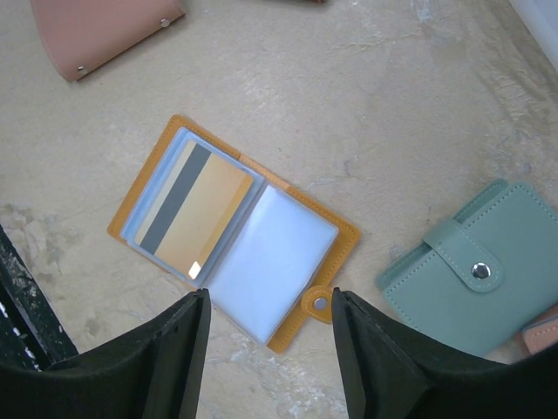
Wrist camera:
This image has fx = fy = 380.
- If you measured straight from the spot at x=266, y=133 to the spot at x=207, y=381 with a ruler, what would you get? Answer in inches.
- Straight line: 7.4in.
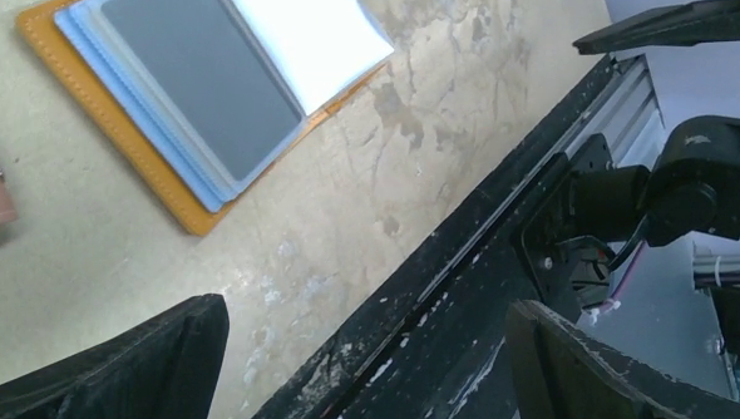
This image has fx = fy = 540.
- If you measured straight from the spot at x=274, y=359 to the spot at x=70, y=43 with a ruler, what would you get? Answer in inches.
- Straight line: 6.3in.
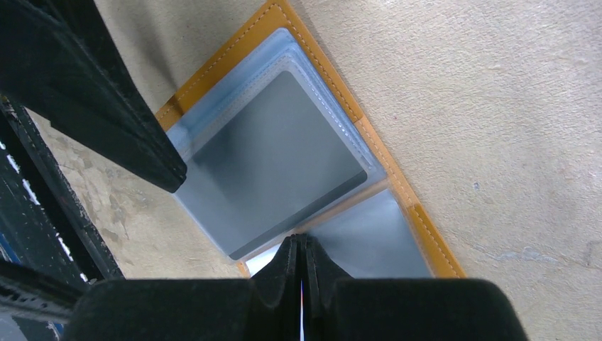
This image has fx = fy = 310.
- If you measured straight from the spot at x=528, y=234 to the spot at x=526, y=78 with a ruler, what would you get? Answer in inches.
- Straight line: 2.4in.
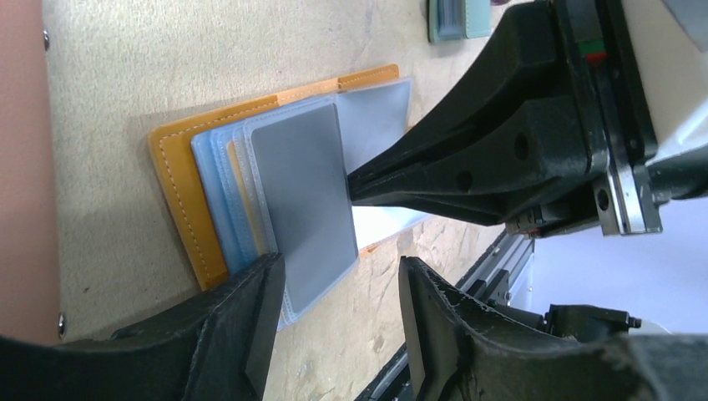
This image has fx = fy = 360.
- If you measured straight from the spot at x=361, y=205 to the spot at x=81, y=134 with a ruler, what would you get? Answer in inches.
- Straight line: 4.9in.
